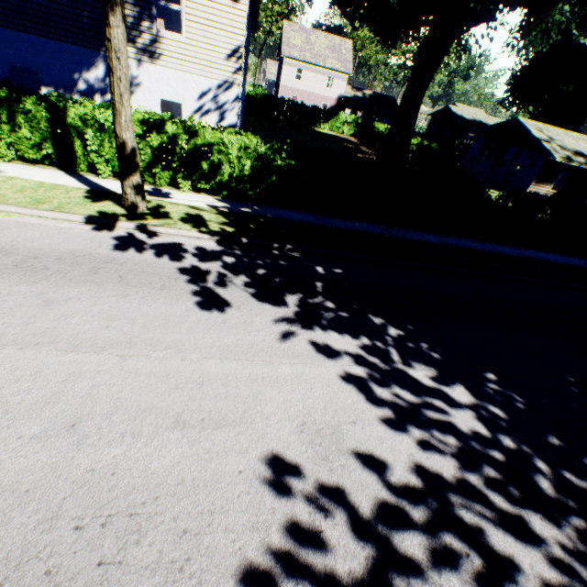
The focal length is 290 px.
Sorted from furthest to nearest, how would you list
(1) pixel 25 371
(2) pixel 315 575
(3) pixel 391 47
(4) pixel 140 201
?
(3) pixel 391 47 → (4) pixel 140 201 → (1) pixel 25 371 → (2) pixel 315 575

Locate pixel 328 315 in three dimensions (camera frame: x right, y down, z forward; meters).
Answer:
(0.81, 0.49, 6.70)

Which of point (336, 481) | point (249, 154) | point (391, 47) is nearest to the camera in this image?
point (336, 481)

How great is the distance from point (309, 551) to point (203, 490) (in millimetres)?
1364

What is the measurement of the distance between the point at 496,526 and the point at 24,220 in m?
11.0

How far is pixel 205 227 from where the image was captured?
872cm

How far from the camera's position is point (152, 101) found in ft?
38.0

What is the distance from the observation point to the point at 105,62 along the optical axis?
35.3 feet

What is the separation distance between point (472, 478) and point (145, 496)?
4394mm

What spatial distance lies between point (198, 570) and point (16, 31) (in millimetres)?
16126

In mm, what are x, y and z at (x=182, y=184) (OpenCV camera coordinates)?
(-3992, -3926, 10602)

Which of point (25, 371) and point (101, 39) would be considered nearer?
point (25, 371)

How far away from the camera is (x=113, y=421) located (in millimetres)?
3865

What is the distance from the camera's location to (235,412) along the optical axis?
14.2ft

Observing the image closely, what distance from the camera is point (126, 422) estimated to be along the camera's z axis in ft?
12.8

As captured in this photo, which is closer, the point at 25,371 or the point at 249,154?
the point at 25,371

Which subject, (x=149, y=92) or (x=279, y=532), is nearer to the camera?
(x=279, y=532)

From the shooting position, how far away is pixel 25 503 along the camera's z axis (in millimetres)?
3043

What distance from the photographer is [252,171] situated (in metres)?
10.6

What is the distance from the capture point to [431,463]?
4.31 m

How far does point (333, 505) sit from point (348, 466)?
0.54 m

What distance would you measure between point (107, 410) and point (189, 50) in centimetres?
1263

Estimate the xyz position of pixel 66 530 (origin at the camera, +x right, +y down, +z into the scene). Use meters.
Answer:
(-2.28, 2.38, 2.94)
